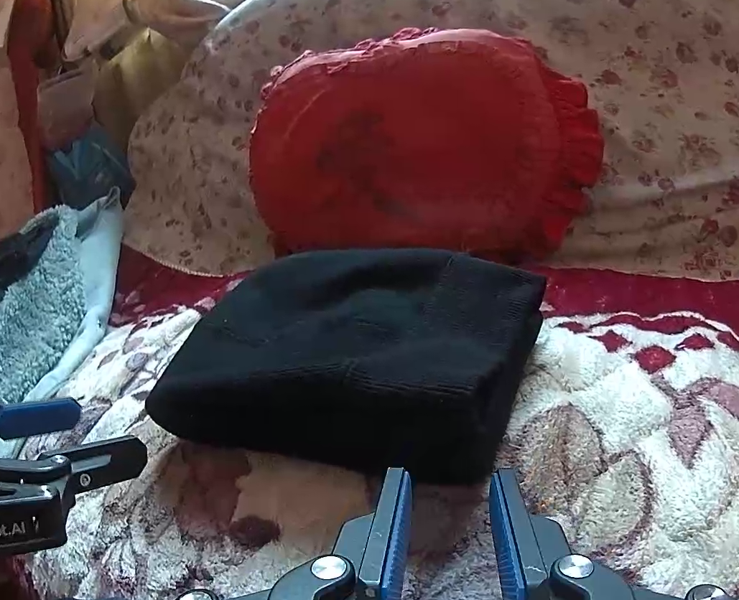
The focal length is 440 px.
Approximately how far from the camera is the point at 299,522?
0.176 meters

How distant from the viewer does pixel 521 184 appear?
15.97 inches

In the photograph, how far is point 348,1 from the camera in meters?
0.593

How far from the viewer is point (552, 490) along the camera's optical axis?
0.512 feet

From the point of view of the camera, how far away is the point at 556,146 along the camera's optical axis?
392 mm

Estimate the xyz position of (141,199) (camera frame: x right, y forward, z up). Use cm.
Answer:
(-54.0, 93.1, 25.2)

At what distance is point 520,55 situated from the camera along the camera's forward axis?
387mm

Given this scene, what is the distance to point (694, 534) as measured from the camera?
11.3cm

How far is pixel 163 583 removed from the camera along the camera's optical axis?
0.171 meters

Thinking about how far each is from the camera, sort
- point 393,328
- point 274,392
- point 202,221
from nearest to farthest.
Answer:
1. point 274,392
2. point 393,328
3. point 202,221

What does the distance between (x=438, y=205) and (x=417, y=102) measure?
0.112 m

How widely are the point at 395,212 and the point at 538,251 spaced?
0.509 feet

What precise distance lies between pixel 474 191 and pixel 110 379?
0.395 metres

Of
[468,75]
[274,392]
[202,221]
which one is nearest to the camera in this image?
[274,392]

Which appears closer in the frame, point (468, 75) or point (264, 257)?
point (468, 75)

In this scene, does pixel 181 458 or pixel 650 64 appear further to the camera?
pixel 650 64

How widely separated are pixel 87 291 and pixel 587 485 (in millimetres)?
649

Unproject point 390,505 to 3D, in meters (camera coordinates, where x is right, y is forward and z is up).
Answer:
(0.004, 0.097, -0.048)

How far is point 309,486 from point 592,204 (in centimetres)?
40.5

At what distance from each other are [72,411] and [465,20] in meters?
0.606

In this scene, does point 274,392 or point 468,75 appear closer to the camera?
point 274,392

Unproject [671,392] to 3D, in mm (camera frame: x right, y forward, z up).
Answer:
(149, 180, -42)

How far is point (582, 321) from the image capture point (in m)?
0.260
